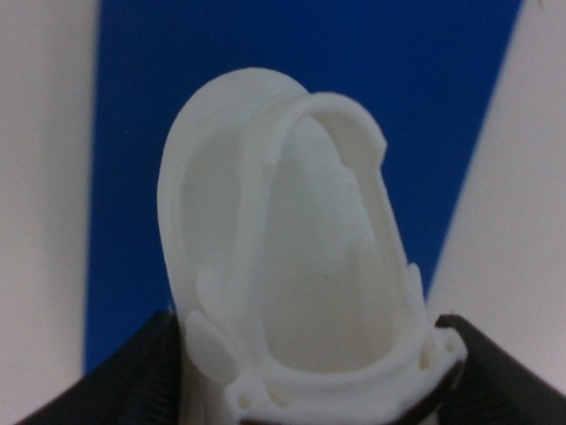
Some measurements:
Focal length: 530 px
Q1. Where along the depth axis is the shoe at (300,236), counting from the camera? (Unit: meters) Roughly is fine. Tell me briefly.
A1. Roughly 0.13m from the viewpoint.

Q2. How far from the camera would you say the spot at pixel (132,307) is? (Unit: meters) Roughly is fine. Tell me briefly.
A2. I'd say 0.17m.

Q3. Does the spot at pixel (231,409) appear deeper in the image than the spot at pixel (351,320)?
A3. no

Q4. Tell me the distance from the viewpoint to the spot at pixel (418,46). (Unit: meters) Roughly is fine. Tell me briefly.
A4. 0.14m or so.

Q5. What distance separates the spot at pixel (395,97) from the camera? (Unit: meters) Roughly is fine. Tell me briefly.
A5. The spot at pixel (395,97) sits about 0.14m away.

